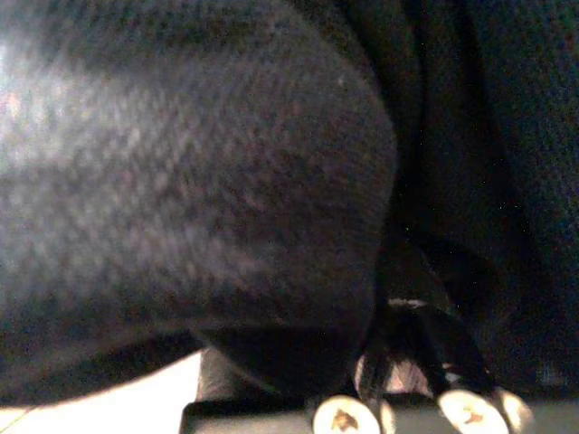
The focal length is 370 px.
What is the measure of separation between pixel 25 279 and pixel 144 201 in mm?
21

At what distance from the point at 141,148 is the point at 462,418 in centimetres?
7.4

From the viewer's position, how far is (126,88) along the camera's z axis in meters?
0.062

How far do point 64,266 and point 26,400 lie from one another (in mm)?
27

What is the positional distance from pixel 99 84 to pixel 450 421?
0.085 meters

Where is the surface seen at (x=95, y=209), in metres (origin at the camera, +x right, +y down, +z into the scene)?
(-0.031, -0.001, 0.058)

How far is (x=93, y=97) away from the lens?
6.1 cm

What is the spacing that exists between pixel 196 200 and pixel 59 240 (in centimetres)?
2.2

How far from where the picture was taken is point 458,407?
68 mm

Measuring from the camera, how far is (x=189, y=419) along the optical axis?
0.200 feet

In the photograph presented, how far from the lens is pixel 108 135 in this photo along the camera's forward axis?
0.195 feet

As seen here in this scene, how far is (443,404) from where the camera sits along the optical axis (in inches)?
2.67

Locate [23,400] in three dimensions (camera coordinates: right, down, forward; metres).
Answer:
(-0.046, 0.032, 0.063)

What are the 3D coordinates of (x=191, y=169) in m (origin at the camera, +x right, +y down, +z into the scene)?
(-0.017, -0.007, 0.062)

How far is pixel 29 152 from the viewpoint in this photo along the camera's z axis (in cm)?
5.8

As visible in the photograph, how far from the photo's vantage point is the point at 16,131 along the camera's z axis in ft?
0.190

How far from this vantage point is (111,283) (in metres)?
0.057

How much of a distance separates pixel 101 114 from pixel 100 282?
0.027m
